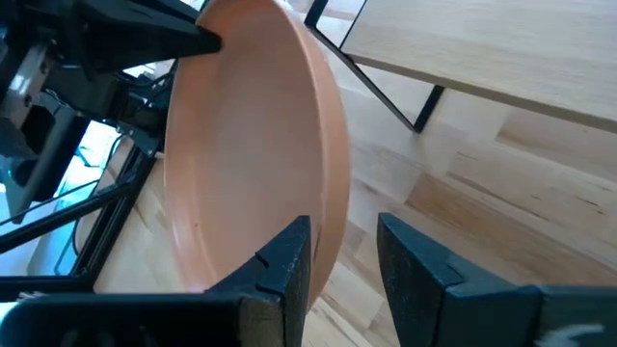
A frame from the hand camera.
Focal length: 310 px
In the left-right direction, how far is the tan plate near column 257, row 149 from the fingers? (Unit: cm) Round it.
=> 4 centimeters to the left
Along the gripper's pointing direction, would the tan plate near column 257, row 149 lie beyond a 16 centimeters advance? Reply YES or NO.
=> NO
